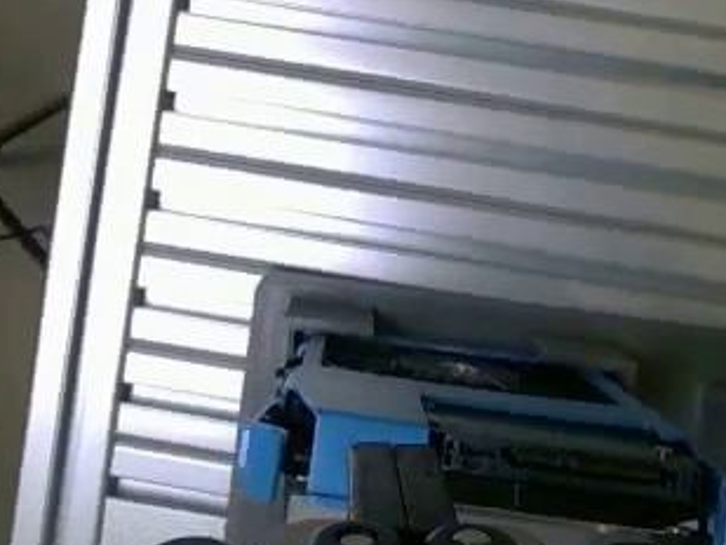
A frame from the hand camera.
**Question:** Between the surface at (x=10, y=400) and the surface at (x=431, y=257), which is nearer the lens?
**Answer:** The surface at (x=431, y=257).

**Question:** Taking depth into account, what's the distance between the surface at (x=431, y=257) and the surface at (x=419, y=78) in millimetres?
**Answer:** About 70mm.

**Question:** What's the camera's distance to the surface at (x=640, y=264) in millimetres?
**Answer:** About 367mm.

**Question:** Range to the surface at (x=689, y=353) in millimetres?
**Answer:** About 368mm.

